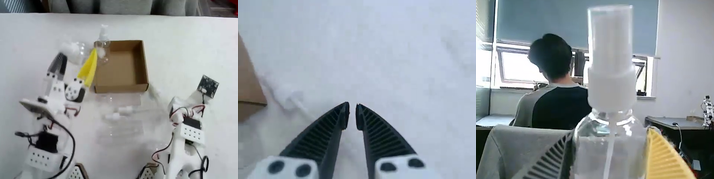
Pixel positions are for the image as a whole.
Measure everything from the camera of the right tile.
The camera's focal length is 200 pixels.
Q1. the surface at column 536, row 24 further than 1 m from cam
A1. Yes

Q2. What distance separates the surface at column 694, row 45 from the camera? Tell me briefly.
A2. It's about 3.03 m away.

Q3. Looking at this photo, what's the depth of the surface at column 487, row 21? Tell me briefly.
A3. 2.24 m from the camera.

